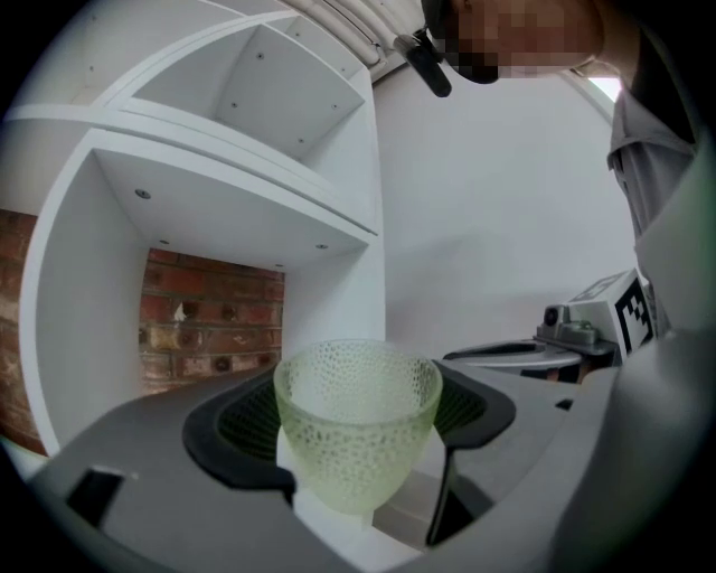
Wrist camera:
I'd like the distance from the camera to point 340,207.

0.154 m

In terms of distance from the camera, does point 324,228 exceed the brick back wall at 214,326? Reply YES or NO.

NO

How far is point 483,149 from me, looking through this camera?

0.373 m

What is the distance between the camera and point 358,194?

0.217 m

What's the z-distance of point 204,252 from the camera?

0.199 m

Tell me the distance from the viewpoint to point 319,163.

0.318 m

